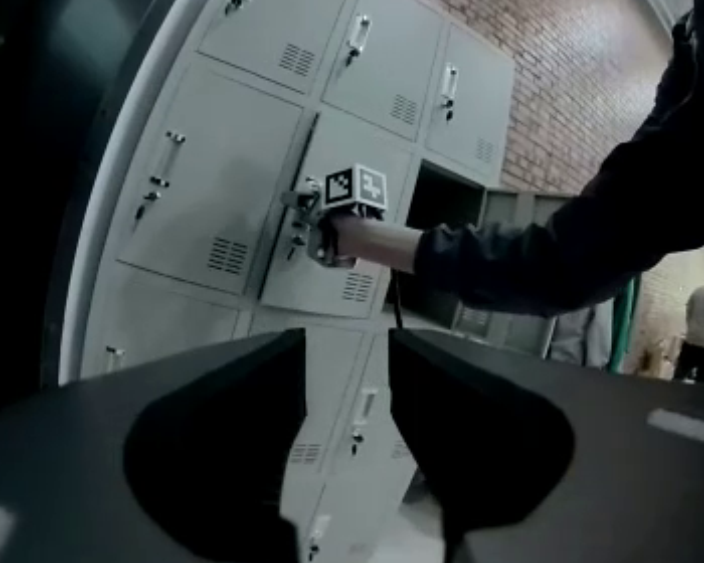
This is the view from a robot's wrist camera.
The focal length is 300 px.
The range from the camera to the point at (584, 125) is 166.4 cm.
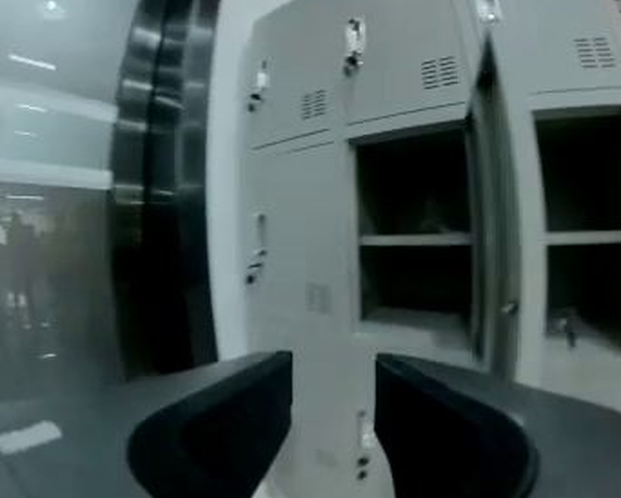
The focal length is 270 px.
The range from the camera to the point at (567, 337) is 40.2 cm.
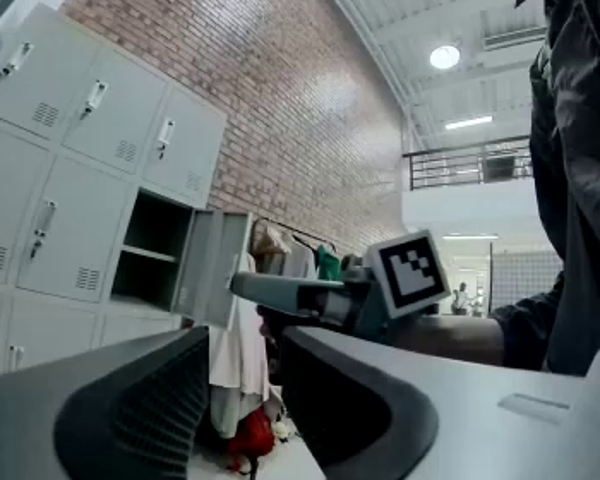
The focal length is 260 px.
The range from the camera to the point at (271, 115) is 204.8 cm.
